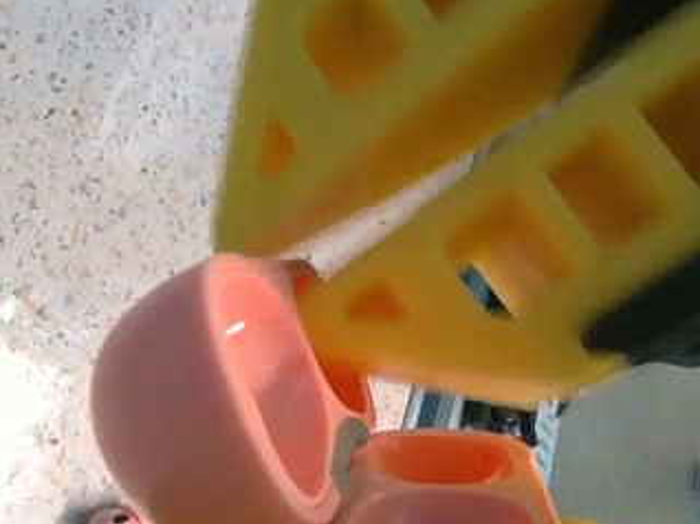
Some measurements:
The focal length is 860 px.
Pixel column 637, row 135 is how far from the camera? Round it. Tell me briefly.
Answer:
Approximately 8 centimetres.
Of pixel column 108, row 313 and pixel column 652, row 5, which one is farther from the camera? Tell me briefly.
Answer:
Pixel column 108, row 313 is further.
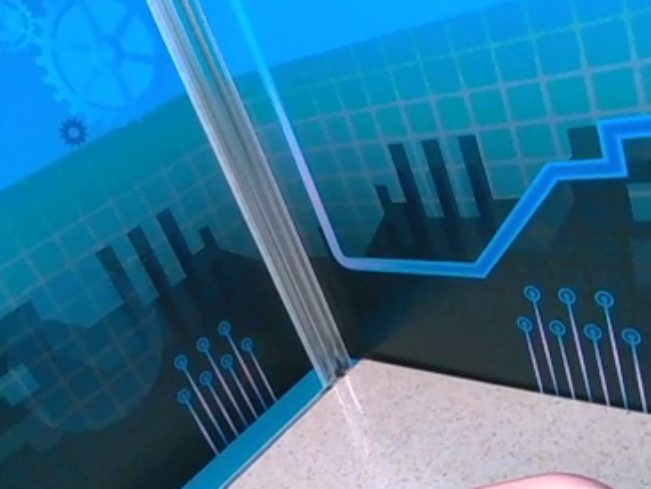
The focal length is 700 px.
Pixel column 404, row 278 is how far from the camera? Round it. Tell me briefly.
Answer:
Approximately 82 centimetres.
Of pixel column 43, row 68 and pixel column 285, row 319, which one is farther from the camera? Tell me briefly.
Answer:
Pixel column 285, row 319 is further.
